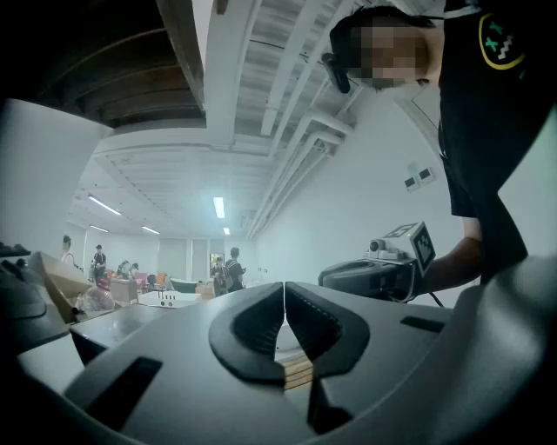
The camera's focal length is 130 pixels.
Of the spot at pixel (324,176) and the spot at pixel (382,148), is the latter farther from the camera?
no
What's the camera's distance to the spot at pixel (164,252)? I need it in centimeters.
407
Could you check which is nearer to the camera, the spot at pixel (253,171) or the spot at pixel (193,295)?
spot at pixel (253,171)
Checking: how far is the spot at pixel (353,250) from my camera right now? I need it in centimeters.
117
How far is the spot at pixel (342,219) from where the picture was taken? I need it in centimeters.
131
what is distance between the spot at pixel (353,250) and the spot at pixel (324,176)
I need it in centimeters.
96
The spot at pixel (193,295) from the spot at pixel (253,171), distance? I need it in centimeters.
327
